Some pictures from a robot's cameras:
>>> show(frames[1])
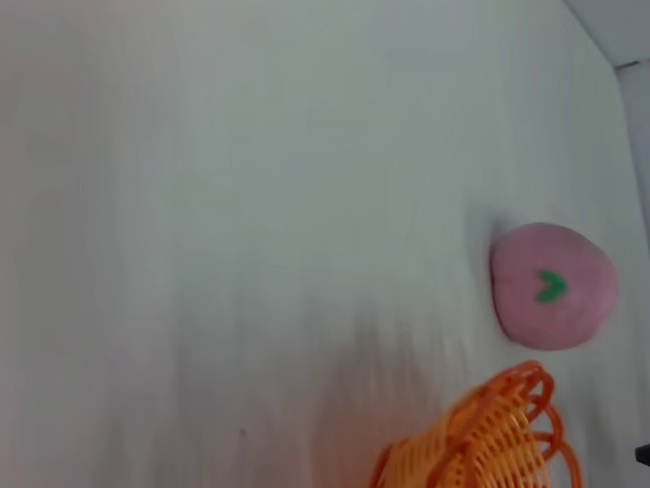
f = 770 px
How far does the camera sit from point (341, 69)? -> about 28 centimeters
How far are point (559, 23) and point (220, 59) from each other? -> about 44 centimeters
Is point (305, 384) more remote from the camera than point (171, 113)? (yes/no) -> yes
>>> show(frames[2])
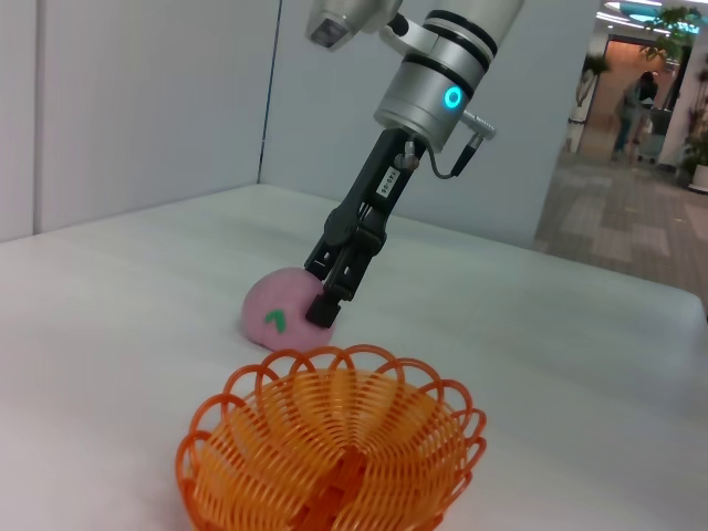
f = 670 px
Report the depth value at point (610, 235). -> about 276 centimeters
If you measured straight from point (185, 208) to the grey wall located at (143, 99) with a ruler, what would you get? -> about 13 centimeters
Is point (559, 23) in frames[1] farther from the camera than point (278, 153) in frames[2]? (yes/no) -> no
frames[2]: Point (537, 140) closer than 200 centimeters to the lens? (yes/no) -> yes
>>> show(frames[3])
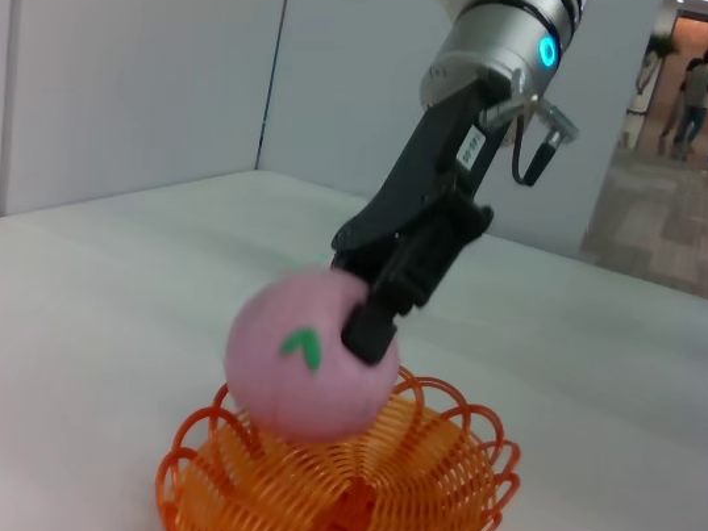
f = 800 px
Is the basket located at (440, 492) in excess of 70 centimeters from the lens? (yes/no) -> no
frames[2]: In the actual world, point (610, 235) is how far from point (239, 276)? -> about 249 centimeters
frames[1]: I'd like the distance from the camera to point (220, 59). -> about 22 centimeters
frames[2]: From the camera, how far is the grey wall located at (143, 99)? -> about 64 centimeters
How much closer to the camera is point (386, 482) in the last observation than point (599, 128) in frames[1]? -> 31 centimeters
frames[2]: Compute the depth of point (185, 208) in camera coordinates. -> about 72 centimeters
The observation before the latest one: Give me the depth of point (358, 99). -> about 80 centimeters
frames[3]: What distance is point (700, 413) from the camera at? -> about 50 centimeters
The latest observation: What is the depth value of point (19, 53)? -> about 55 centimeters
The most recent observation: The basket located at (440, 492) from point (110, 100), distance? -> about 45 centimeters
